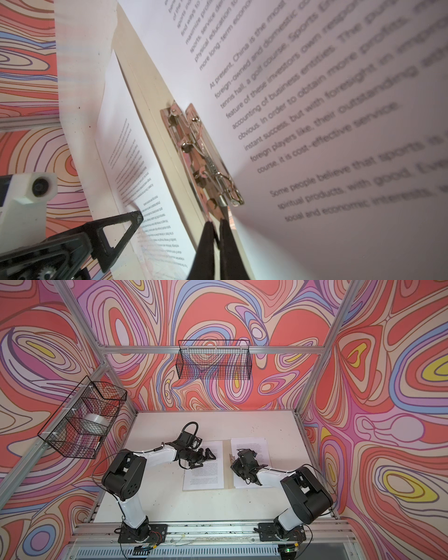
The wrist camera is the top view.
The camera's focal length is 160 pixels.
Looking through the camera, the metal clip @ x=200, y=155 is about 4 inches away.
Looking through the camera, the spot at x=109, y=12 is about 6 inches away.
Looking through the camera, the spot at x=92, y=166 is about 15 inches away.
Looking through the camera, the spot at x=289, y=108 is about 3 inches away.
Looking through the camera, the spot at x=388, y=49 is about 2 inches away.
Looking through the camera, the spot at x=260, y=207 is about 3 inches away.
